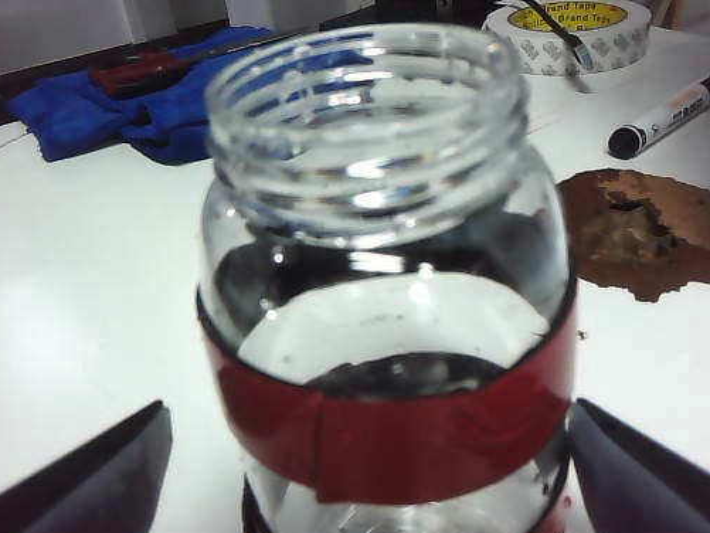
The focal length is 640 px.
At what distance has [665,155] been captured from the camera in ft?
1.087

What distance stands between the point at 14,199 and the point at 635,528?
1.235 ft

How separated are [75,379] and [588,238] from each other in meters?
0.211

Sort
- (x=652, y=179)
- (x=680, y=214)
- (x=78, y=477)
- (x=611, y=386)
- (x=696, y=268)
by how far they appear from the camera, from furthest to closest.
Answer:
(x=652, y=179) → (x=680, y=214) → (x=696, y=268) → (x=611, y=386) → (x=78, y=477)

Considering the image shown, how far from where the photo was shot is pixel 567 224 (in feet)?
0.941

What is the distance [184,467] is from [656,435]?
13.9cm

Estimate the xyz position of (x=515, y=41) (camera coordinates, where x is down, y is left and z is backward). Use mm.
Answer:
(-160, -114, -456)

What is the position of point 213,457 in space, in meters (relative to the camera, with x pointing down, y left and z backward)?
(0.058, 0.043, -0.199)

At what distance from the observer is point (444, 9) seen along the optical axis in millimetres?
511

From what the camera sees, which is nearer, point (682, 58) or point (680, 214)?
point (680, 214)

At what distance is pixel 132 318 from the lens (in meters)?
0.262

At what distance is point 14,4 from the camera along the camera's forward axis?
3.077 metres

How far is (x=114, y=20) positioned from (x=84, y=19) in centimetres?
14.6

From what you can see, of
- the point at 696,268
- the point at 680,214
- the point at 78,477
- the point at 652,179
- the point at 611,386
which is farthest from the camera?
the point at 652,179

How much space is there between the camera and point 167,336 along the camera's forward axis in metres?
0.250

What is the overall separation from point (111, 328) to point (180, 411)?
62 mm

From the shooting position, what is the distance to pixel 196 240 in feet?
1.009

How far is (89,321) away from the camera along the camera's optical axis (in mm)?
264

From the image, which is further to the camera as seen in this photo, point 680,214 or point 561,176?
point 561,176

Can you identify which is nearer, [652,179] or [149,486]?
[149,486]

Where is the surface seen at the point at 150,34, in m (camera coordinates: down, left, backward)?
(-1.255, 1.105, -3.470)

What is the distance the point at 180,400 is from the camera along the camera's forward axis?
0.220 metres

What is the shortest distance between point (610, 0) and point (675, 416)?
1.338 ft
